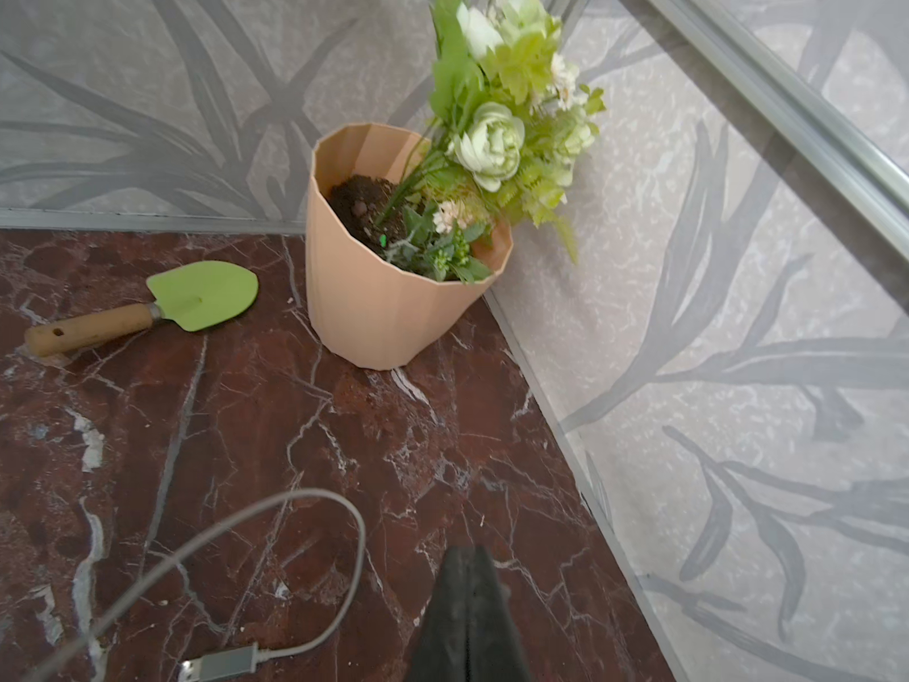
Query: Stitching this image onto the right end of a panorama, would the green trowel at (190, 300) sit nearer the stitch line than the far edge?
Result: yes
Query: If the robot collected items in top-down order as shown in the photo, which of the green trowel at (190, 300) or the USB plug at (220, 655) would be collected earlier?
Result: the green trowel
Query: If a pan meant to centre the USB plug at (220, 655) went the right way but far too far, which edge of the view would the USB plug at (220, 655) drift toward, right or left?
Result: right
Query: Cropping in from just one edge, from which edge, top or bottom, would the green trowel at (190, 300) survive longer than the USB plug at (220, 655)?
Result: bottom
